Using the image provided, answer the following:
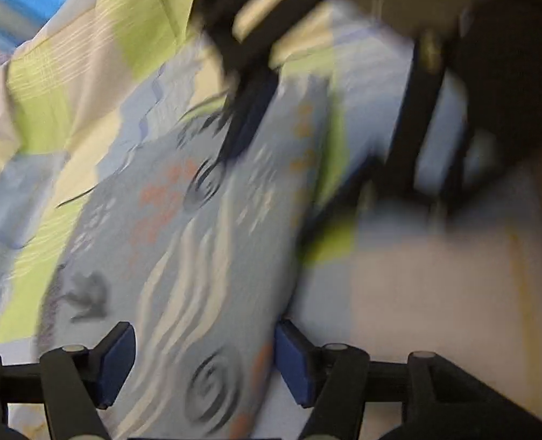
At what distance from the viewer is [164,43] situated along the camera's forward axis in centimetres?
45.9

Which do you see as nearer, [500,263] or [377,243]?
[500,263]

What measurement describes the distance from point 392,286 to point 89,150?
0.449m

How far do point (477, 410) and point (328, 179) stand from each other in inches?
5.51

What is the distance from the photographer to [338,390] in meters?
0.079

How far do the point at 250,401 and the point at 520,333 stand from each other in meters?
0.104

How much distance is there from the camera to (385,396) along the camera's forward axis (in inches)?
3.53

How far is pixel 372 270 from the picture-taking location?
0.157 metres

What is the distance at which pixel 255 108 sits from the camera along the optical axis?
0.431ft

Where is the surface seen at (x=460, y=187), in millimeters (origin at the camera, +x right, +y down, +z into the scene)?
(52, -9, 101)

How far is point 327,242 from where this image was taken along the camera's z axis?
17.6cm

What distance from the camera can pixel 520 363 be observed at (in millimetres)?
110

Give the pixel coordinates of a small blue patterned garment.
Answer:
[191,235]

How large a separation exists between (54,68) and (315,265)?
515mm

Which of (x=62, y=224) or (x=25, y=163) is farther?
(x=25, y=163)

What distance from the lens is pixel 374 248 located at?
0.162m

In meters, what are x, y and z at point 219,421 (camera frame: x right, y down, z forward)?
(-0.018, 0.078, 0.141)

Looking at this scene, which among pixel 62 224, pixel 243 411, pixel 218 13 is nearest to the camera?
pixel 218 13
